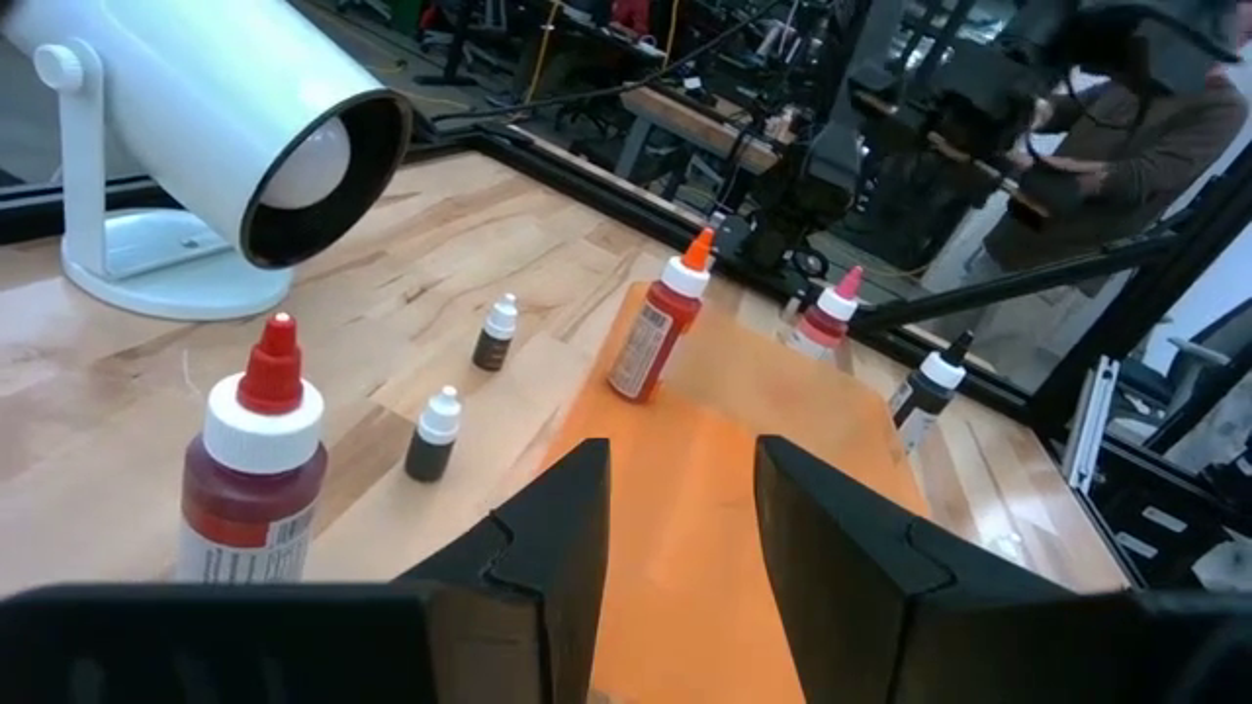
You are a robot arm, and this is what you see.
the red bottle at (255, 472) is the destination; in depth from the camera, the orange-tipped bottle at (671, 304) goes closer
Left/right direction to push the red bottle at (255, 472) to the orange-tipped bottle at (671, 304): right.
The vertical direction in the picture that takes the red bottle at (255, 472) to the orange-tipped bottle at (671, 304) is up.
